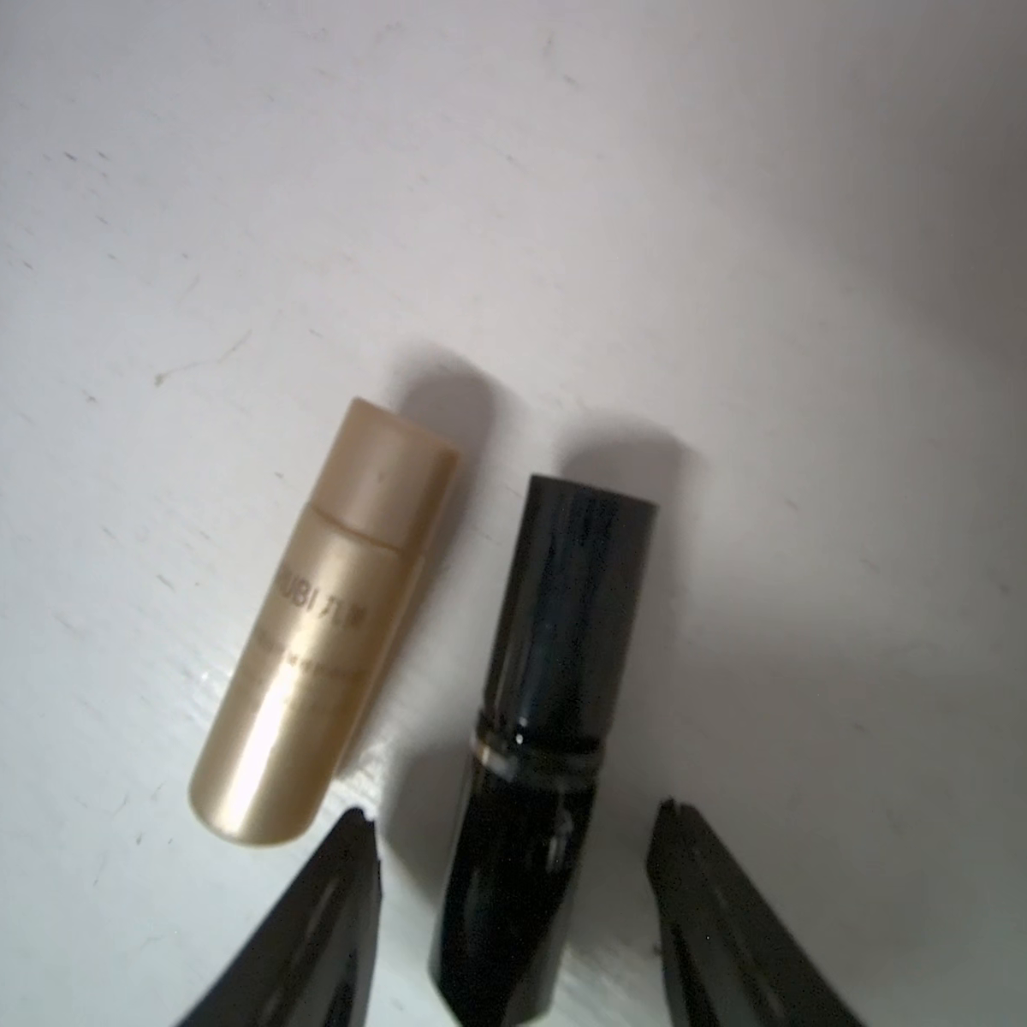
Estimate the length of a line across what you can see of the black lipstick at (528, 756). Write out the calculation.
Physical size ≈ 1.8 cm
Edge pixels: (474, 744), (597, 771)
Size in pixels = √((597 - 474)² + (771 - 744)²) = 126 px
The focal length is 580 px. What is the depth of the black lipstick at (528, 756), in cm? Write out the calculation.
Distance = focal length · physical size / size in pixels = 580 · 1.8 / 126 = 8.3 cm
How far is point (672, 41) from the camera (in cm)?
9.4
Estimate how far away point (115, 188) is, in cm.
10.3
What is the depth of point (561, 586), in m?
0.082
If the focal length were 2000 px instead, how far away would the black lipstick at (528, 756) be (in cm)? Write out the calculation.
Distance = focal length · physical size / size in pixels = 2000 · 1.8 / 126 = 28.6 cm
